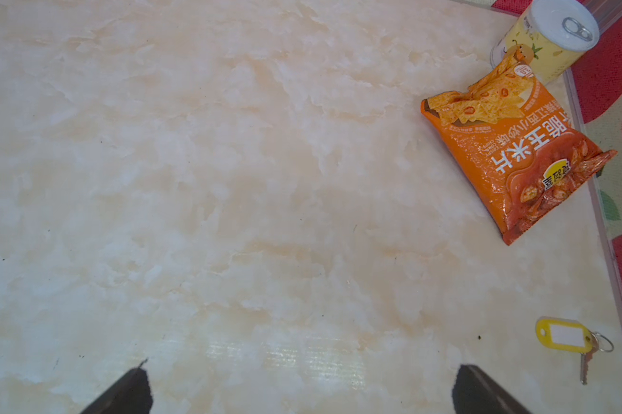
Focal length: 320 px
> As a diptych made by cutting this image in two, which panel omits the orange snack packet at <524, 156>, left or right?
Left.
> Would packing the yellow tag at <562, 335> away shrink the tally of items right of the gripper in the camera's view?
Yes.
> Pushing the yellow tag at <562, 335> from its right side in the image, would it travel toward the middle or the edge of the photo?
The middle.
